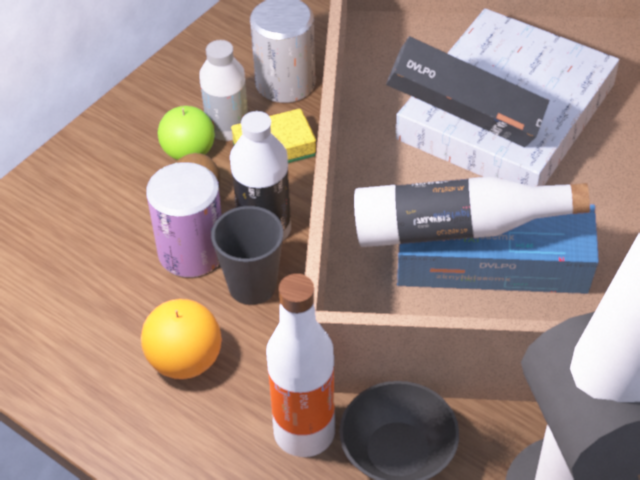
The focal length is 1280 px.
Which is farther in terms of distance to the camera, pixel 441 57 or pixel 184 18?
pixel 184 18

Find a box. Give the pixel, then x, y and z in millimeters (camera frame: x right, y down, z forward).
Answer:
(509, 258), at (194, 19, 1308)

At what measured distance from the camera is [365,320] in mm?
1200

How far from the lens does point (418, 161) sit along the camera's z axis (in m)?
1.49

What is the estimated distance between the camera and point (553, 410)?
1031 millimetres

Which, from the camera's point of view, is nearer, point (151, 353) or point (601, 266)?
point (151, 353)

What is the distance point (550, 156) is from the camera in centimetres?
143.2

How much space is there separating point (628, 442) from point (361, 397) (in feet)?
1.03

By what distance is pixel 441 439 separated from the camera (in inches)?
48.70

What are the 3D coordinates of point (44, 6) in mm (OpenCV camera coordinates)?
(-325, -276, 1508)

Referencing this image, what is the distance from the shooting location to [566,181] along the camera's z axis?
1.47 metres

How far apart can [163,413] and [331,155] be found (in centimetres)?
33.7

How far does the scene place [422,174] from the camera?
147.6cm

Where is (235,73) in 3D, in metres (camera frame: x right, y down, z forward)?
(-0.096, -0.190, 1.457)

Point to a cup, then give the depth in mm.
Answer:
[249,242], 1366 mm

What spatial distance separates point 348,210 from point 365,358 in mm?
251

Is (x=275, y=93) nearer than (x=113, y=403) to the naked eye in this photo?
No

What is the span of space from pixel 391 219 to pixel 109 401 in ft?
1.11

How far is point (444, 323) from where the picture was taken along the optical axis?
119.6 centimetres
